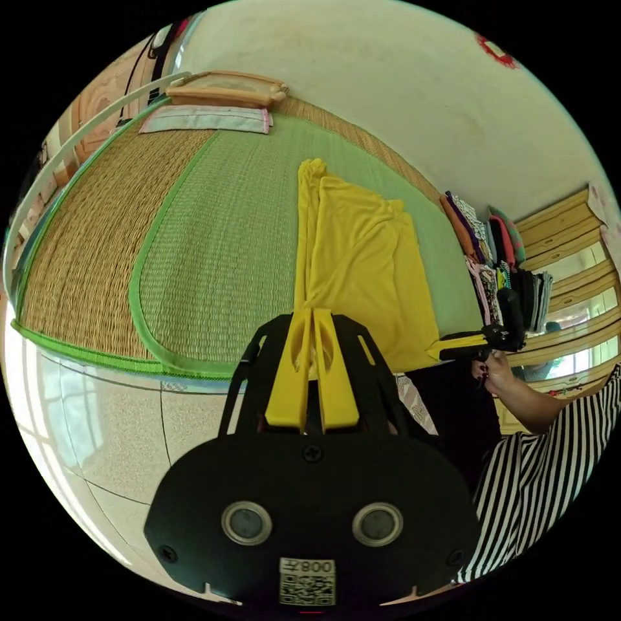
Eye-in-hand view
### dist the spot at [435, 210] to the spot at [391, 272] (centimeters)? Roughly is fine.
Close to 116 cm.

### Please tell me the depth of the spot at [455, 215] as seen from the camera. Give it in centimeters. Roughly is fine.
Looks like 124 cm.

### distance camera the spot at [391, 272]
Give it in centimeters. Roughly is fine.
I'd estimate 57 cm.

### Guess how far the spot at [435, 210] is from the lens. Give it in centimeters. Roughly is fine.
The camera is 113 cm from the spot at [435, 210].

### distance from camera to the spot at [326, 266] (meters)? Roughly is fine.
The camera is 0.46 m from the spot at [326, 266].

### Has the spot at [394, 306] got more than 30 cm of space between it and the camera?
Yes.

